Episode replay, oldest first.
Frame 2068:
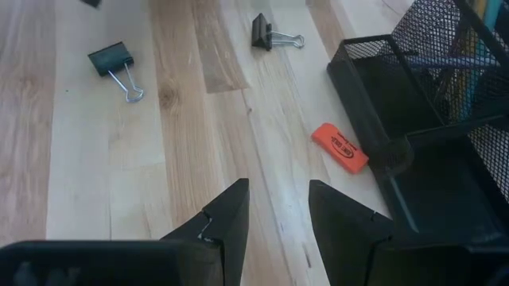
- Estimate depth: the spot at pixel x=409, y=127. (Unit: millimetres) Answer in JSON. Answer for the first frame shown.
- {"answer_mm": 228}
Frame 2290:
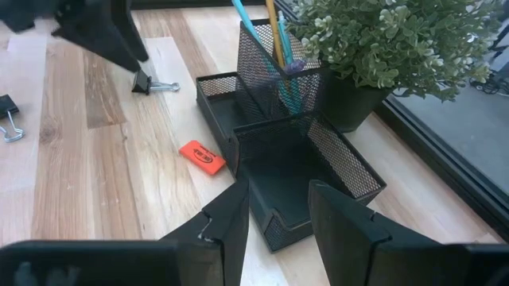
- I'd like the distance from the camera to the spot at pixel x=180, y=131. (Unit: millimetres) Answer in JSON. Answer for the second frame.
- {"answer_mm": 294}
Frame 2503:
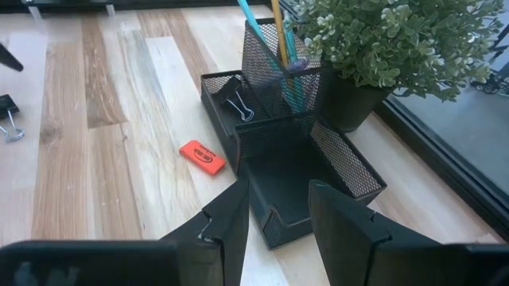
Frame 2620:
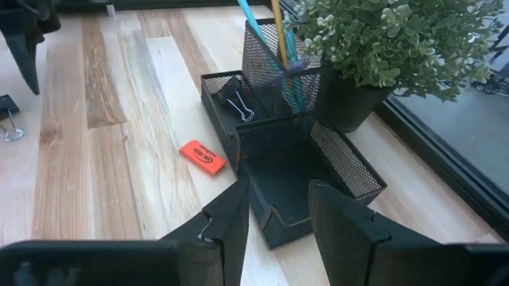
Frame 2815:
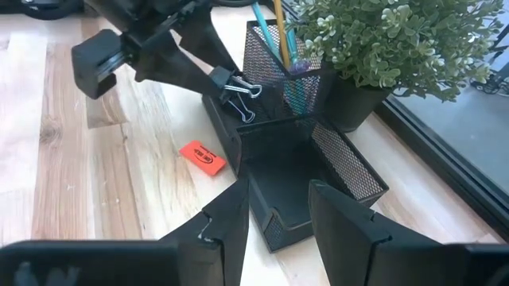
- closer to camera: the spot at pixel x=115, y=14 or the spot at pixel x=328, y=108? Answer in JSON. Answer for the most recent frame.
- {"answer": "spot at pixel x=115, y=14"}
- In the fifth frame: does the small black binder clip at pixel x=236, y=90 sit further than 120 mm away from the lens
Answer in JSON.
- {"answer": true}
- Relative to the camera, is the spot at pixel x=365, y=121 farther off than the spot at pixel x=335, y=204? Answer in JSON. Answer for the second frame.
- {"answer": true}
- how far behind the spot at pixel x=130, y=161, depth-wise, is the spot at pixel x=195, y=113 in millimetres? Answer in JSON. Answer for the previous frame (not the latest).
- {"answer_mm": 59}
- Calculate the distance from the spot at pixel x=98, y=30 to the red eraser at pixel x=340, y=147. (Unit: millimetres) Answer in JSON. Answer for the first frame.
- {"answer_mm": 260}
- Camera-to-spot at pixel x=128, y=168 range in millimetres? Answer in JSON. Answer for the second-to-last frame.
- {"answer_mm": 252}
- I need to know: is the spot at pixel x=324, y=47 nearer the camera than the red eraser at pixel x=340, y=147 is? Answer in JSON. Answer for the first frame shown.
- {"answer": false}
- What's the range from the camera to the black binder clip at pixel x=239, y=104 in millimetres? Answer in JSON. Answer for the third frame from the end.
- {"answer_mm": 321}
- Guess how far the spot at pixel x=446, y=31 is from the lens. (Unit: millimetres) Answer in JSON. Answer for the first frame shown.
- {"answer_mm": 195}
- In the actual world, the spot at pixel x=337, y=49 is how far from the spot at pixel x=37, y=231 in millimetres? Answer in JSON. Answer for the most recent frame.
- {"answer_mm": 293}
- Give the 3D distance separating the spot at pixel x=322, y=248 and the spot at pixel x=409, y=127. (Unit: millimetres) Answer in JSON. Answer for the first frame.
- {"answer_mm": 187}
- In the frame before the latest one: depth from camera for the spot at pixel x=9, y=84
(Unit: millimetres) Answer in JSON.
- {"answer_mm": 303}
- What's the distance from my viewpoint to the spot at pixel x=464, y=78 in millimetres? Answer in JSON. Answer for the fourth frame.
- {"answer_mm": 224}
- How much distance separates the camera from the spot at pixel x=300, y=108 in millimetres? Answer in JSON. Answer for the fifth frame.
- {"answer_mm": 265}
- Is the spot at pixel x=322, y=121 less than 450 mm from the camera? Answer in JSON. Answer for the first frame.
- {"answer": true}
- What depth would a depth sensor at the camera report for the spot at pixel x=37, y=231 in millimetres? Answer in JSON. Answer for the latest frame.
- {"answer_mm": 203}
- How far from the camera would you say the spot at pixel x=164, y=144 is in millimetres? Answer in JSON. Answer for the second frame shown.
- {"answer_mm": 278}
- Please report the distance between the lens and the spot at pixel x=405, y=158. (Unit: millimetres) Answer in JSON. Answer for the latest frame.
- {"answer_mm": 316}
